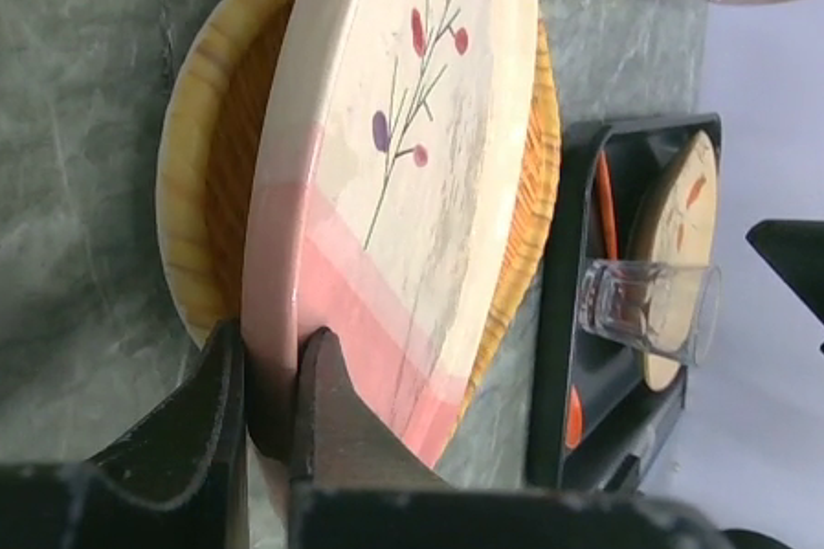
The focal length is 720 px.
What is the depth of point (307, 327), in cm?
13.3
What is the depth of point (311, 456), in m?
0.082
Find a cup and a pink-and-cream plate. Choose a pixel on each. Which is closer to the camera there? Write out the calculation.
Cup: pixel (650, 307), depth ≈ 44.6 cm
Pink-and-cream plate: pixel (393, 142), depth ≈ 18.0 cm
Comparison: 18.0 < 44.6
Closer to the camera: pink-and-cream plate
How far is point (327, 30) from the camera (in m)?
0.114
